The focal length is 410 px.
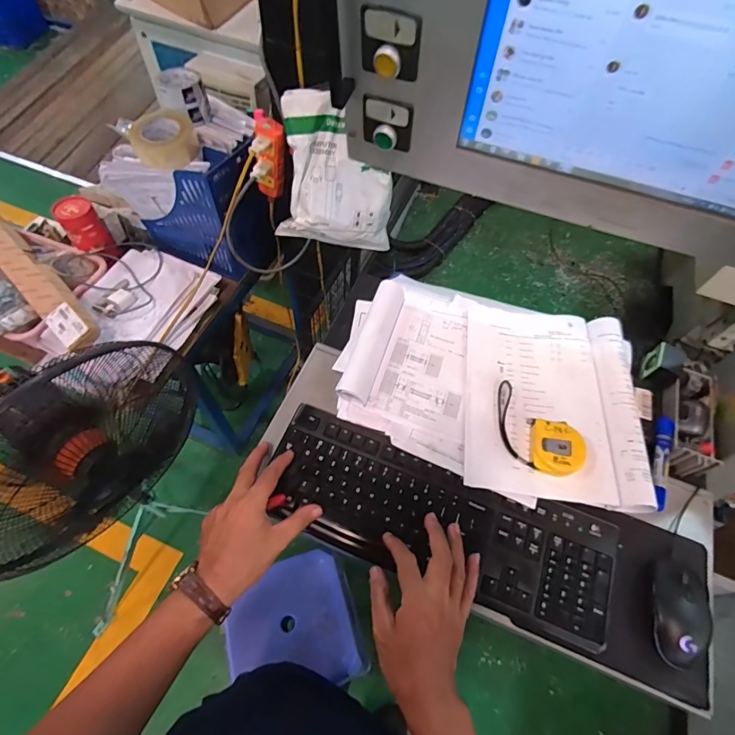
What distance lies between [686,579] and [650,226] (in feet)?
1.396

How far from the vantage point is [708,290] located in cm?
152.1

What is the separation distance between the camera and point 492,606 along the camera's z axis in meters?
0.480

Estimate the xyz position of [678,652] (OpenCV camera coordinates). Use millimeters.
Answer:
(351, 321, 465)

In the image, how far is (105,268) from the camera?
1064mm

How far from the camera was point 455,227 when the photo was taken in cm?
244.4

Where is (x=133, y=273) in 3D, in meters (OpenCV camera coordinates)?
(-0.598, -0.239, 1.053)

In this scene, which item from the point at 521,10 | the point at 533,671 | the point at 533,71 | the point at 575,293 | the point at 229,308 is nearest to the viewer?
the point at 521,10

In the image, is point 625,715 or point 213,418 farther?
point 213,418

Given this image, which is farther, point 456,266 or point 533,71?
point 456,266

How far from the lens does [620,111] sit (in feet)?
1.310

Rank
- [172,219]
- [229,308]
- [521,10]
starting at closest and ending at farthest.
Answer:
1. [521,10]
2. [172,219]
3. [229,308]

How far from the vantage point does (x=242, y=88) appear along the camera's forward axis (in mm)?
1535

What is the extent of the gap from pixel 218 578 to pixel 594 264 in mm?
2751

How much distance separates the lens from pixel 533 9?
0.352 meters

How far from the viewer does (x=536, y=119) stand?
43.4 centimetres

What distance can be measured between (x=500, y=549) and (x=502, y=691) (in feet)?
3.897

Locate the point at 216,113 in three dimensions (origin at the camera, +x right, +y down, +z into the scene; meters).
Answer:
(-0.362, -0.610, 0.990)

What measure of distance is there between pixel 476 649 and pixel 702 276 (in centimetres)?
150.6

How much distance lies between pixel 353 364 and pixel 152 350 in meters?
0.586

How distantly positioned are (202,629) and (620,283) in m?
2.686

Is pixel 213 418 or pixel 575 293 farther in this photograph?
pixel 575 293

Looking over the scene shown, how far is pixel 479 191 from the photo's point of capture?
22.08 inches
